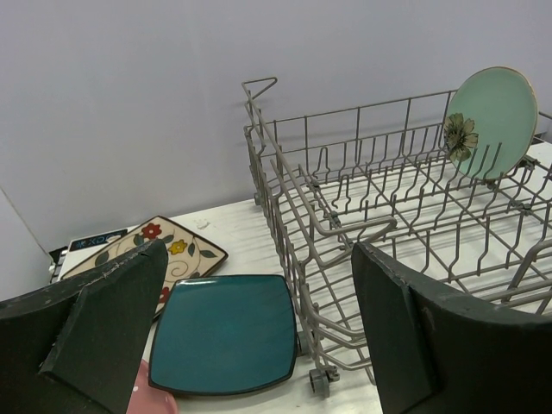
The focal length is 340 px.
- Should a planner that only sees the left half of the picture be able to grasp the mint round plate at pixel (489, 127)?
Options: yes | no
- no
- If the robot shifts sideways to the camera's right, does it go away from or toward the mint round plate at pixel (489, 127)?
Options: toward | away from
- toward
